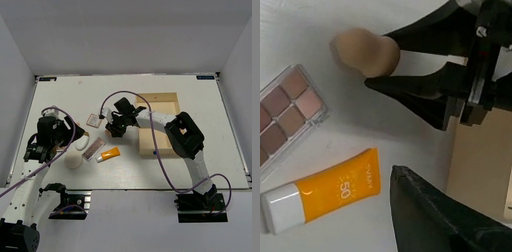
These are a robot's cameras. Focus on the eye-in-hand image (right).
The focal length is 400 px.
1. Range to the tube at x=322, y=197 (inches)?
12.6 in.
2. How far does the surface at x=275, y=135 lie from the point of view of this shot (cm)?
30.3 cm.
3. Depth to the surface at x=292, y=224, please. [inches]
12.0 in.
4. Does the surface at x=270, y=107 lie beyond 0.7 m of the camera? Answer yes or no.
No.
